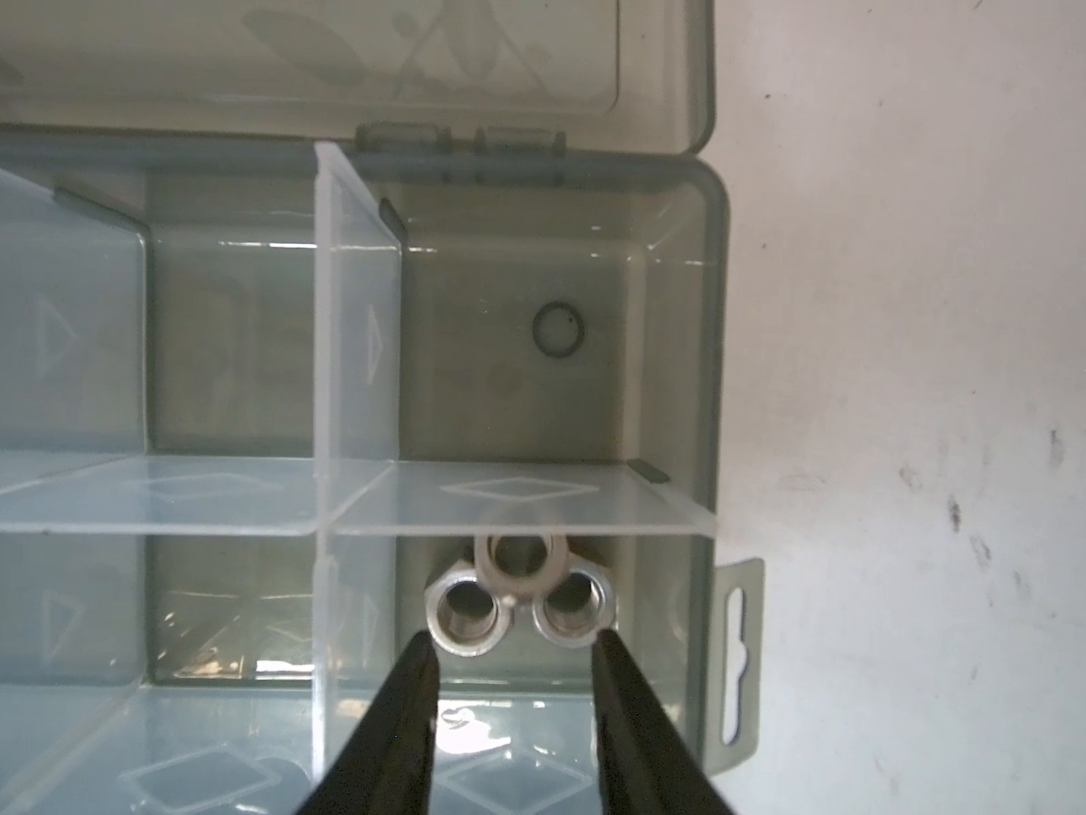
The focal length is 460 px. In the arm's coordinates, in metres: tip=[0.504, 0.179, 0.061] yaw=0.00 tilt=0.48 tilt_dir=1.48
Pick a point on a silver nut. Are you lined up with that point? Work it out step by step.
Silver nut: pixel (470, 621)
Spot straight below the gripper: (503, 605)
Gap right in the picture ≈ -0.009 m
Gap up in the picture ≈ -0.007 m
Picture right, in the arm's axes = (cos(yaw), sin(yaw)) = (cos(0.00), sin(0.00)) = (1.000, 0.000)
Picture up, in the arm's axes = (-sin(yaw), cos(yaw)) = (0.000, 1.000)
Move = gap right × picture right + gap up × picture up = -0.009 × (1.000, 0.000) + (-0.007) × (0.000, 1.000) = (-0.009, -0.007) m
New position = tip + move = (0.504, 0.179) + (-0.009, -0.007) = (0.495, 0.172) m
Length of the move = √((-0.009)² + (-0.007)²) = 0.011 m
Lined up (within 0.02 m)? 0.011 < 0.02, so yes
